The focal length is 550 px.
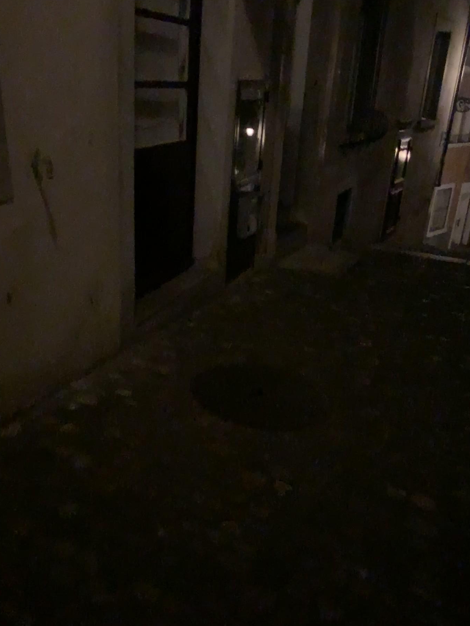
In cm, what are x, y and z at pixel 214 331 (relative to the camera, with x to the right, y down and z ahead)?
(-13, 11, 352)

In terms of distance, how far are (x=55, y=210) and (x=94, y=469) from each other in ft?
3.44

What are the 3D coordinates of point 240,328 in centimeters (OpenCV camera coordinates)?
(4, 10, 363)

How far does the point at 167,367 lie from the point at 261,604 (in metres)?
1.54

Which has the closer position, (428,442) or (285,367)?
(428,442)

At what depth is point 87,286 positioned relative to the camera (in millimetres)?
2625

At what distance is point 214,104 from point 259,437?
2348 millimetres

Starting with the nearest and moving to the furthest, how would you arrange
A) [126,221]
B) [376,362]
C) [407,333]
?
[126,221] → [376,362] → [407,333]

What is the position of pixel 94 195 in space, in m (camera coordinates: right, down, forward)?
(-0.64, -0.54, 2.53)

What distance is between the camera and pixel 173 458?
7.11ft

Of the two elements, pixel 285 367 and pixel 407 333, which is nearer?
pixel 285 367

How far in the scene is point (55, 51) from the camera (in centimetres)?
210

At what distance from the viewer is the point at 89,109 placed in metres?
2.36

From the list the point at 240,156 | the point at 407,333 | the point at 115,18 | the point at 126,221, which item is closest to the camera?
the point at 115,18

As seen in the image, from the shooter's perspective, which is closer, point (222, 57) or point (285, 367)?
point (285, 367)

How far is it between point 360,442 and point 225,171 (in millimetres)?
2185

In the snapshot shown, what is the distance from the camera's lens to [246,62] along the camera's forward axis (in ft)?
12.9

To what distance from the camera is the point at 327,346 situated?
3.53m

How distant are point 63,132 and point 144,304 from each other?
4.67 feet

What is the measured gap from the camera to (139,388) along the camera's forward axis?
2.68m

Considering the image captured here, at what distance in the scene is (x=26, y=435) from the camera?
220cm

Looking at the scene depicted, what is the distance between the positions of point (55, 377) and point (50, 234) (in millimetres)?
676

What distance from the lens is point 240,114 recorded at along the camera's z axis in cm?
414
